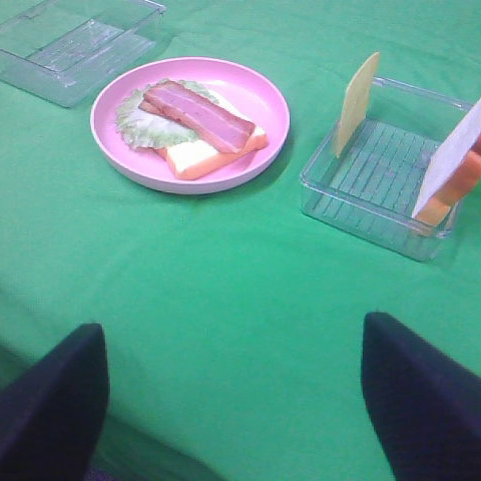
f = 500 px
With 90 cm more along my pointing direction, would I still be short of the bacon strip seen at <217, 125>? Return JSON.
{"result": false}
